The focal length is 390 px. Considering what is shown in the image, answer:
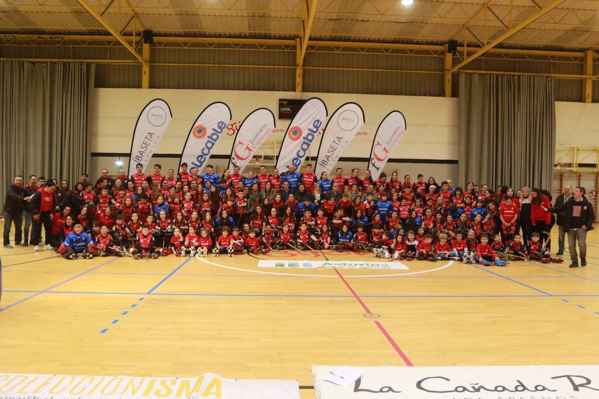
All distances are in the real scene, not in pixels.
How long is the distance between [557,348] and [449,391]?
171 cm

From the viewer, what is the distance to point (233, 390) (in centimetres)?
298

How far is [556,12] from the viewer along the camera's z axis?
48.3 ft

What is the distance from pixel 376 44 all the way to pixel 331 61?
216 centimetres

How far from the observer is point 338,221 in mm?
10578

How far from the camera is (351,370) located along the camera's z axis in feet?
10.9

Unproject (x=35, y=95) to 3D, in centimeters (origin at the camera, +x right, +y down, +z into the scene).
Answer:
(-1194, -470, 1744)

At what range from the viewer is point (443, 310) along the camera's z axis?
5.19m

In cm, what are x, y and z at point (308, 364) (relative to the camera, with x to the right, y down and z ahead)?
(8, 150, 349)

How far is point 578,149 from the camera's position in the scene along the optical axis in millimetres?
18734

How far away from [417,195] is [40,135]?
54.0 ft

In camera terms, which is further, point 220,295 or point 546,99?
point 546,99

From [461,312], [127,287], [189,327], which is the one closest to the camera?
[189,327]

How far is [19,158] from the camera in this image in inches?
682

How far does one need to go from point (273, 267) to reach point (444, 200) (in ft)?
19.9

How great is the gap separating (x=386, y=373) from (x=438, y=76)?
17.8 m

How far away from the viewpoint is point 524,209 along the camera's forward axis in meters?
10.2

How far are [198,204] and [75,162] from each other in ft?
31.9

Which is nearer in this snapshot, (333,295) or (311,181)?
(333,295)

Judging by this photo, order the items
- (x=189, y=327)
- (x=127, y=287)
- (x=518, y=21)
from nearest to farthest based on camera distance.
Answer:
(x=189, y=327) < (x=127, y=287) < (x=518, y=21)

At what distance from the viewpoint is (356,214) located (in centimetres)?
1076

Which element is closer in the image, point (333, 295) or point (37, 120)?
point (333, 295)

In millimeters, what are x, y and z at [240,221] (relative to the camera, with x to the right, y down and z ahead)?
(-1635, 622, 10672)
